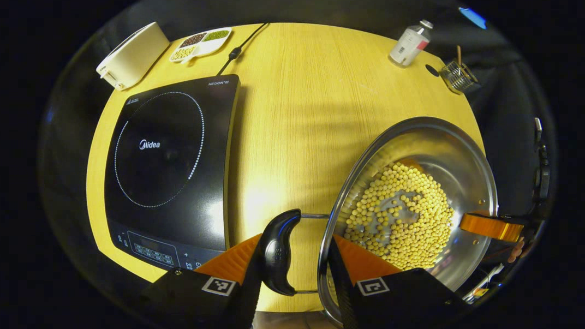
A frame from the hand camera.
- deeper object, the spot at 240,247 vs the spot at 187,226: the spot at 187,226
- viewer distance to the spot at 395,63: 11.2 in
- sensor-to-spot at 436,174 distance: 7.1 in
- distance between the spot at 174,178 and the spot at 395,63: 19.5 in
